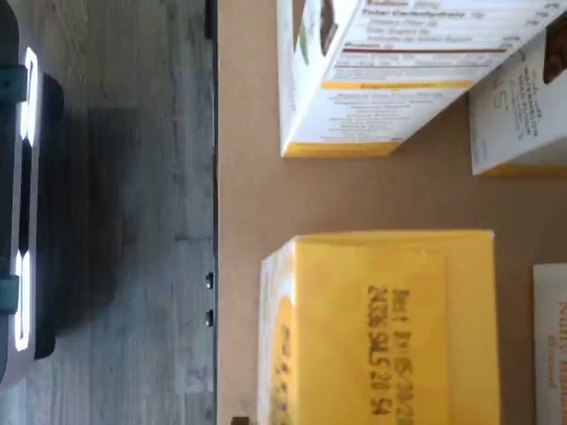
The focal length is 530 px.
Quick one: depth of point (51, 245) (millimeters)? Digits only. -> 930
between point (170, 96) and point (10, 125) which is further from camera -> point (170, 96)
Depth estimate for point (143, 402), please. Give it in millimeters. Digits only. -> 919
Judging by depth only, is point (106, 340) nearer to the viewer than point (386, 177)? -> no
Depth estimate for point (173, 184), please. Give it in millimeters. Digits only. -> 973
